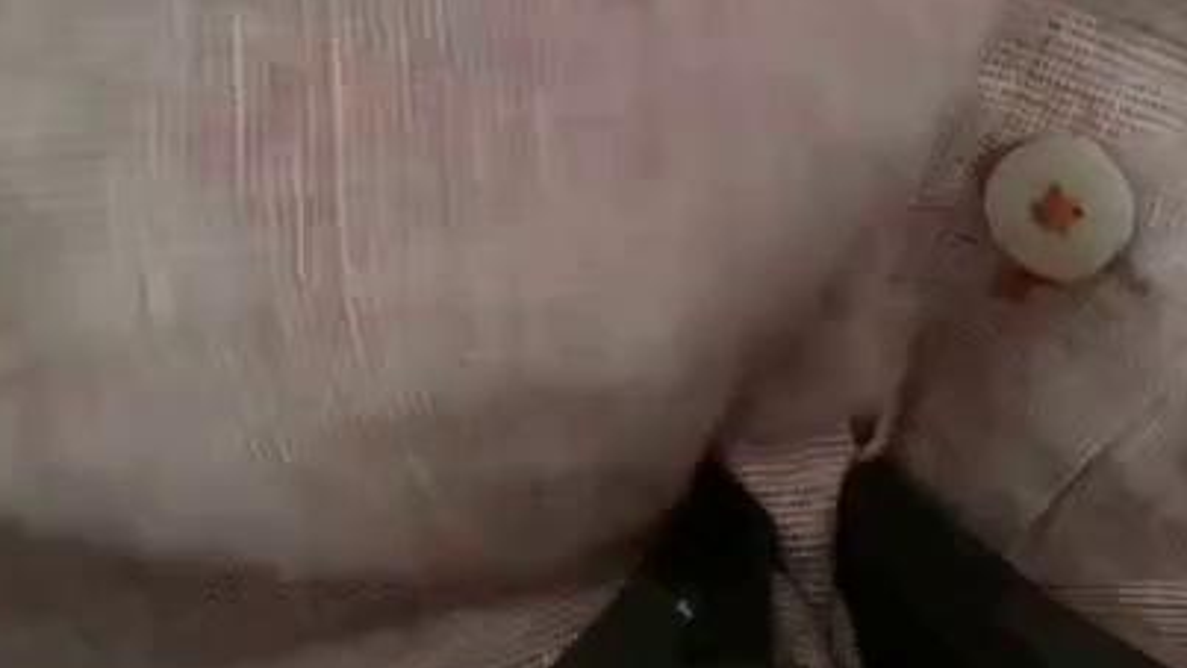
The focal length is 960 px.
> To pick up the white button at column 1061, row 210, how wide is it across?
0.017 m
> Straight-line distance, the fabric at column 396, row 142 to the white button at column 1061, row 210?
0.078 m
